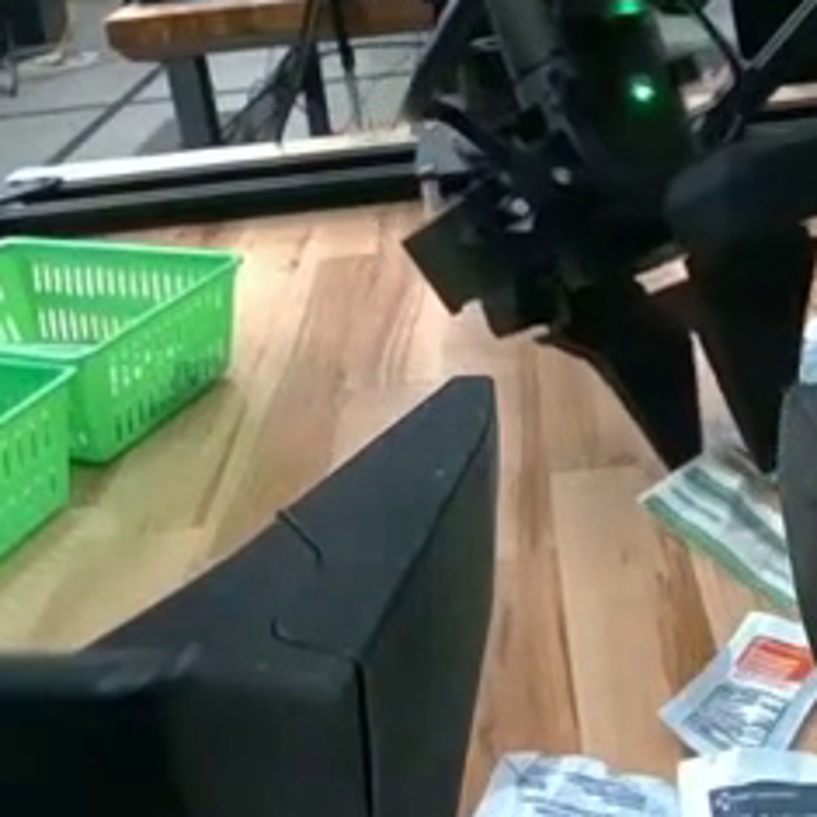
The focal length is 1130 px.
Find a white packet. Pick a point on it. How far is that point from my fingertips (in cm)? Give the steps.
Where the fingertips would meet: at (660, 449), depth: about 11.0 cm
White packet: at (745, 704), depth: about 32.0 cm
Forward = object depth - fingertip depth = 32.0 - 11.0 = 21.0 cm
Right of the fingertips: about 4.4 cm
Down from the fingertips: about 11.0 cm
Straight-line distance = sqrt(forward^2 + right^2 + down^2) = sqrt(21.0^2 + 4.4^2 + 11.0^2) = 24.1 cm
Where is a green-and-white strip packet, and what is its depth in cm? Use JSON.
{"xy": [714, 502], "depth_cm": 41.1}
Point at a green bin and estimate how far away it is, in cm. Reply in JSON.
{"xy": [50, 321], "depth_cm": 58.5}
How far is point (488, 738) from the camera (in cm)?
31.8
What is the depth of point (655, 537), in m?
0.397
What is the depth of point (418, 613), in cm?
6.8
